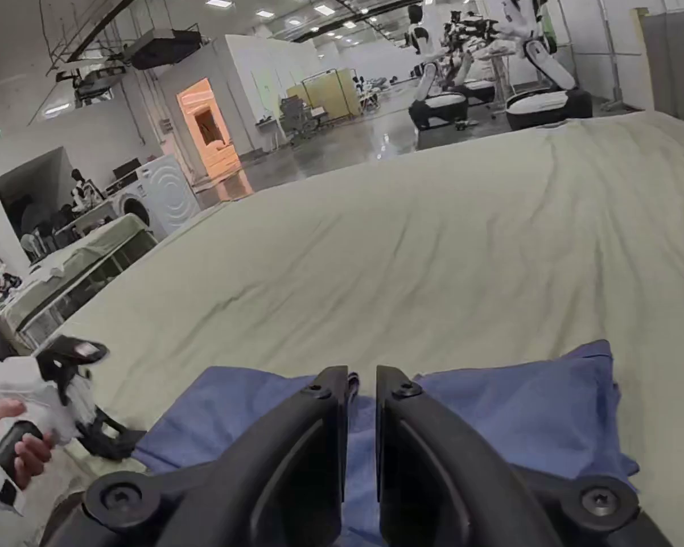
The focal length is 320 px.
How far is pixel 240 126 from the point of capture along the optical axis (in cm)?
672.0

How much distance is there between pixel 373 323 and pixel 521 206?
0.34 m

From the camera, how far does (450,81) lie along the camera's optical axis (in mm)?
4116

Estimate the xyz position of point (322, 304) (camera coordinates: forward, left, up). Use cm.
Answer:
(46.8, 2.9, -4.5)

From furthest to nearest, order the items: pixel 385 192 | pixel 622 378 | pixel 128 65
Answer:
pixel 128 65, pixel 385 192, pixel 622 378

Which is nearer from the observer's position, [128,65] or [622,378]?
[622,378]

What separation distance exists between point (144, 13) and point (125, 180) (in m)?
6.50

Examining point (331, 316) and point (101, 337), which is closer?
point (331, 316)

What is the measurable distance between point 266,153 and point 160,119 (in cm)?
298.8

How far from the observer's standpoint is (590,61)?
224.6cm

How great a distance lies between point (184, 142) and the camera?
716.9cm

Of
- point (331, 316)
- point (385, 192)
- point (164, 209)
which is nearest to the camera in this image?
point (331, 316)

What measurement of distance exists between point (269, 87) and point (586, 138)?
7.92 m

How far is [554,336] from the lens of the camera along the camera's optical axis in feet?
0.89

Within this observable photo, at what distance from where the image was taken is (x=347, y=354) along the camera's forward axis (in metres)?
0.36

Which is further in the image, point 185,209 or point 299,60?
point 299,60

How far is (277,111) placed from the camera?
23.213ft

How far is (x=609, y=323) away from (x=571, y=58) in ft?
14.36

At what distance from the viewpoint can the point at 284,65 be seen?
23.454 ft

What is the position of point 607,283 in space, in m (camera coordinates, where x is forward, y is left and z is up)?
(0.287, -0.302, -0.021)

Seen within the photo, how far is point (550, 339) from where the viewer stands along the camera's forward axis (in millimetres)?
272

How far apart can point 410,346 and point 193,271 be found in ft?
2.11

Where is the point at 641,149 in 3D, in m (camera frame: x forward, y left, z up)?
(0.490, -0.698, 0.267)
